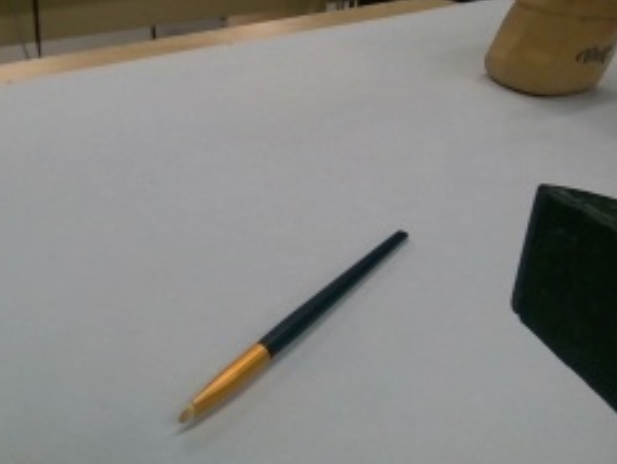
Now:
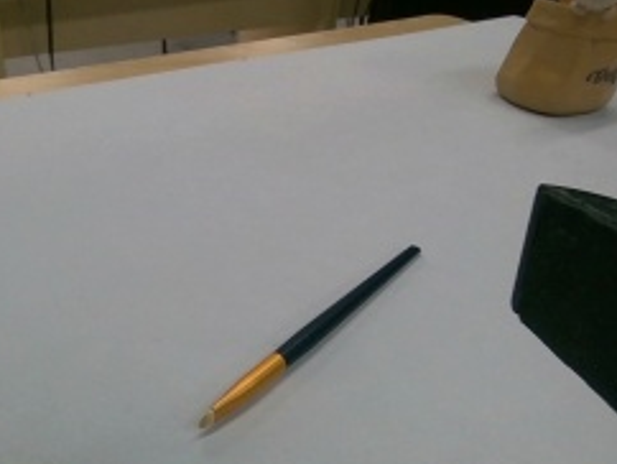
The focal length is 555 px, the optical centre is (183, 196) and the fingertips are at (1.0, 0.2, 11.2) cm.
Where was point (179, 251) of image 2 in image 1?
[163, 241]
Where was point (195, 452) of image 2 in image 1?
[174, 448]
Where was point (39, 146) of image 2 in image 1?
[21, 134]
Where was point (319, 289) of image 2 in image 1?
[305, 277]
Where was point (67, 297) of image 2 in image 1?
[51, 291]
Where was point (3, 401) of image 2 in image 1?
out of view
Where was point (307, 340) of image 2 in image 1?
[291, 330]
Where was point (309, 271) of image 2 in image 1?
[295, 258]
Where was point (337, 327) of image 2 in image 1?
[323, 316]
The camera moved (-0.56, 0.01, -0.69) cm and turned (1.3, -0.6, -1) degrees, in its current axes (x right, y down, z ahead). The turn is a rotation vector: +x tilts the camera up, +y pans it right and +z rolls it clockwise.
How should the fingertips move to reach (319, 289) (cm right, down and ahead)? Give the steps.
Match in image 1: (305, 277)
Lens distortion: small
Without the rotation = (305, 277) rotated by (-1.3, 0.6, 1) degrees = (310, 292)
Disparity in x = 310 − 319 = -9 px, too small to triangulate
Depth by eye ≈ 24.8 cm
Right of the camera = (x − centre x) × depth / focal length = (319 − 183) × 24.8 / 555 = 6.1 cm
Down from the camera = (y − centre y) × depth / focal length = (289 − 196) × 24.8 / 555 = 4.2 cm
From the fingertips = (right, down, depth) − fingertips = (6.1, 4.2, 24.8) − (1.0, 0.2, 11.2) = (5.1, 4.0, 13.6) cm
Between the fingers? no
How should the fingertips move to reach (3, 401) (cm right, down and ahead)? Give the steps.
Match in image 1: out of view, so can't triangulate
Depth by eye ≈ 19.3 cm
Right of the camera = (x − centre x) × depth / focal length = (3 − 183) × 19.3 / 555 = -6.3 cm
Down from the camera = (y − centre y) × depth / focal length = (401 − 196) × 19.3 / 555 = 7.1 cm
From the fingertips = (right, down, depth) − fingertips = (-6.3, 7.1, 19.3) − (1.0, 0.2, 11.2) = (-7.3, 6.9, 8.1) cm
Between the fingers? no
